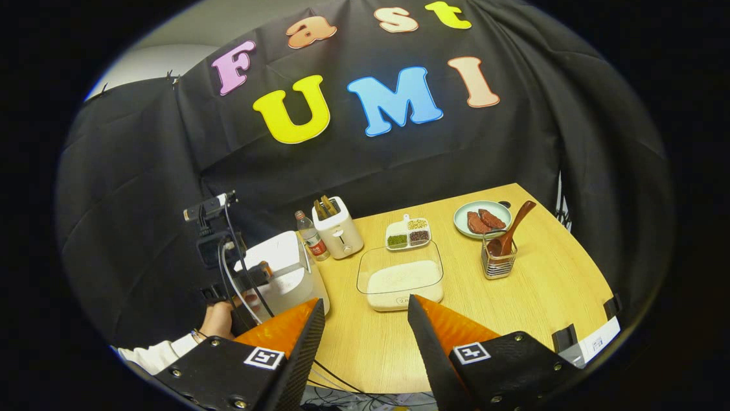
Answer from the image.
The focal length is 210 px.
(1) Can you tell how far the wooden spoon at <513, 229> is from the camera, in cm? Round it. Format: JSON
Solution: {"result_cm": 40}
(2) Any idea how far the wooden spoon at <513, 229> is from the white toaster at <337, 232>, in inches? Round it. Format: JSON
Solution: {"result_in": 20}
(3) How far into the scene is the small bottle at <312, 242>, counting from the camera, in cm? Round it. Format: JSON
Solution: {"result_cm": 71}
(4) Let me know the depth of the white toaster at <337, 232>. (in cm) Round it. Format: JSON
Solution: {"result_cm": 67}
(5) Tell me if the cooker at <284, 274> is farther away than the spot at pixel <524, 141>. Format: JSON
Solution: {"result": false}
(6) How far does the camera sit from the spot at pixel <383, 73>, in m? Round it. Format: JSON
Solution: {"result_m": 0.71}
